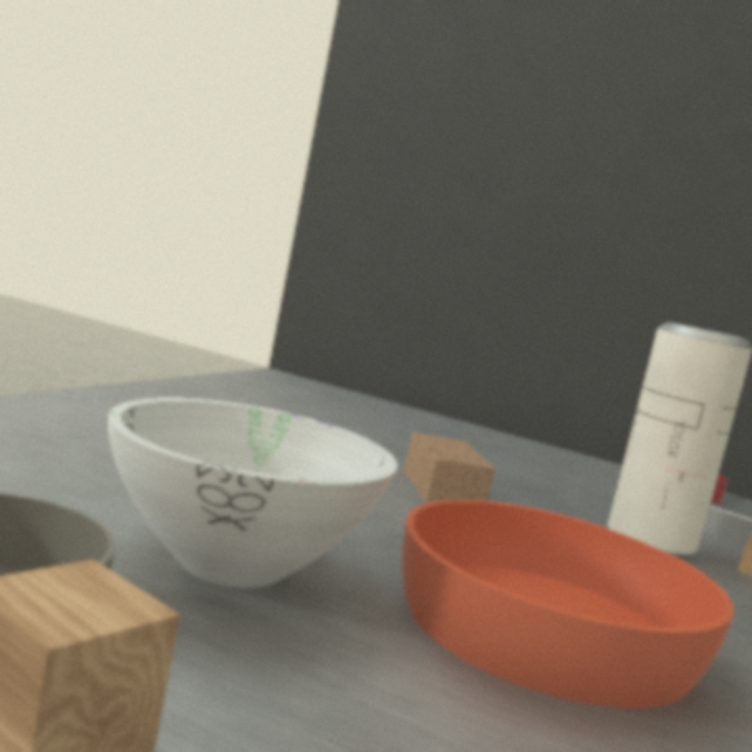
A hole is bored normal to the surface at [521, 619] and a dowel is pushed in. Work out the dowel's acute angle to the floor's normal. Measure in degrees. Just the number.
85
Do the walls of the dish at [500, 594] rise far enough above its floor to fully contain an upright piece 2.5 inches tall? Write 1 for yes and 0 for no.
0
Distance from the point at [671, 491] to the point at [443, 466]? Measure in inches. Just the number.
5.2
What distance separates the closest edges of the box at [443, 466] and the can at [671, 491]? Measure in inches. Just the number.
3.1
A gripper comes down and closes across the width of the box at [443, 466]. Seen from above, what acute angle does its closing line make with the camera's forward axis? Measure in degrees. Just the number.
79
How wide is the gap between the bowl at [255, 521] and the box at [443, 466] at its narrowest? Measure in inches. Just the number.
5.0
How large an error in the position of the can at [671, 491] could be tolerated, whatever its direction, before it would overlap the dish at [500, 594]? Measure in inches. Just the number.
4.0
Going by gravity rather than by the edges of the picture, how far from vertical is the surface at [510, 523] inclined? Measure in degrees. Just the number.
6
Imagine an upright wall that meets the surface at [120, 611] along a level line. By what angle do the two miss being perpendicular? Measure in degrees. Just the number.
0
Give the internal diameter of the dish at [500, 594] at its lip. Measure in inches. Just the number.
5.1
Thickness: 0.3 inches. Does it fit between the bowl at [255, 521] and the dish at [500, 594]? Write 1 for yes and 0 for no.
1
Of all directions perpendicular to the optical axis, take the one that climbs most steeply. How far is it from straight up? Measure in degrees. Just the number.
8
